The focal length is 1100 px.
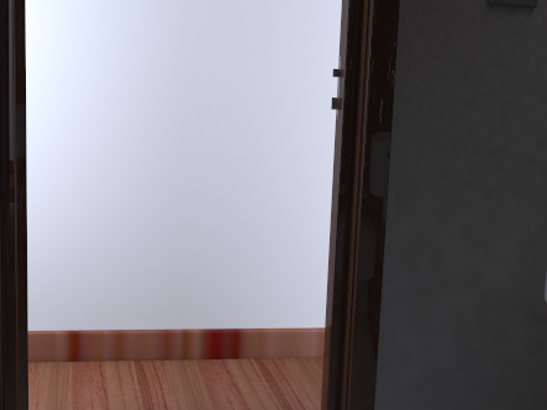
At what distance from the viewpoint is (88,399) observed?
349cm

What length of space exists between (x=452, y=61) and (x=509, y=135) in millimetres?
209

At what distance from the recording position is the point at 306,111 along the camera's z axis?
392 centimetres

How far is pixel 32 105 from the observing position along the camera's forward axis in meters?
3.76

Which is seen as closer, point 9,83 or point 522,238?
point 9,83

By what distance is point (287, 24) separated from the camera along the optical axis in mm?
3861

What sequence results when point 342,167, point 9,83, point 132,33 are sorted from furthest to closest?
point 132,33, point 342,167, point 9,83

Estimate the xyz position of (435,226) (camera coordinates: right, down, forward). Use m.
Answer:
(0.36, 0.05, 2.39)

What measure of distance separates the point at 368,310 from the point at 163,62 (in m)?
1.69

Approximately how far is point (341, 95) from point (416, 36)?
0.69 ft

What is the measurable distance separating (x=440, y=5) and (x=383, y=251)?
535mm

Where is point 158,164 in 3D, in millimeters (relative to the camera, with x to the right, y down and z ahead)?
(-397, -137, 3858)

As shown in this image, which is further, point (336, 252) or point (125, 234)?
point (125, 234)

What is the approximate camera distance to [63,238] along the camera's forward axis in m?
3.84

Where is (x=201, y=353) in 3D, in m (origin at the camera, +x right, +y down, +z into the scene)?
(-0.26, 0.54, 3.96)

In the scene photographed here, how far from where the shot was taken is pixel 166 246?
391 centimetres

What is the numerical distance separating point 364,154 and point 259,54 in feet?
5.23

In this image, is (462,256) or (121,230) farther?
(121,230)

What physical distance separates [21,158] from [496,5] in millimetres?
1063

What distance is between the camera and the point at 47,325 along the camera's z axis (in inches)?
153

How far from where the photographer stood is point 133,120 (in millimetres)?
3819

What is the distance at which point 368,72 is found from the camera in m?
2.31

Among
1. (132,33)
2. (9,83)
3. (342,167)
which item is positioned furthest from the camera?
(132,33)
